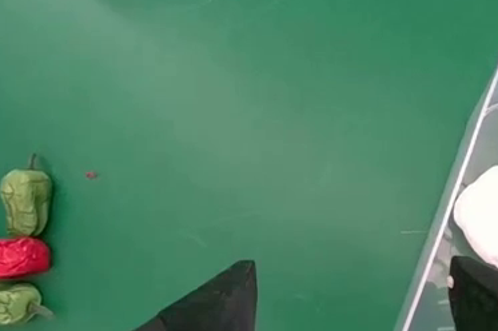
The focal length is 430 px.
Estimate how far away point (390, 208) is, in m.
0.23
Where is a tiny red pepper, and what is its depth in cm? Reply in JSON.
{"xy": [6, 258], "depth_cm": 22.5}
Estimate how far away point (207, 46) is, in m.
0.25
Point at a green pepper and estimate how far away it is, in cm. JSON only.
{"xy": [27, 183], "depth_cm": 23.3}
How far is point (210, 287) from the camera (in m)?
0.09
